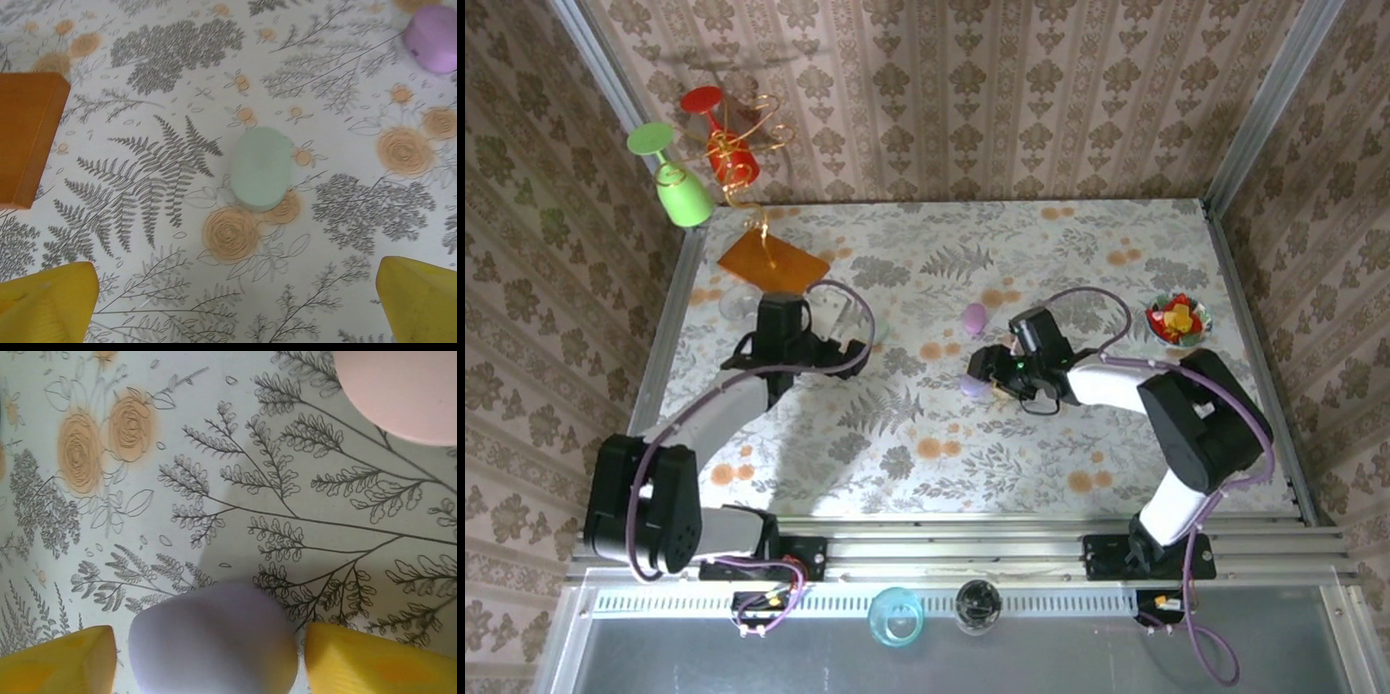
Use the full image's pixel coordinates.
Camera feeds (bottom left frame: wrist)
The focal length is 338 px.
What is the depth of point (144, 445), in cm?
13.4
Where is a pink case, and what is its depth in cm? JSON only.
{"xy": [411, 366], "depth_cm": 5.4}
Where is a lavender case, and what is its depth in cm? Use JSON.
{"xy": [214, 642], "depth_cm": 8.8}
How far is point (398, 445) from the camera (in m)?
0.08
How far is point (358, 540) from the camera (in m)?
0.09
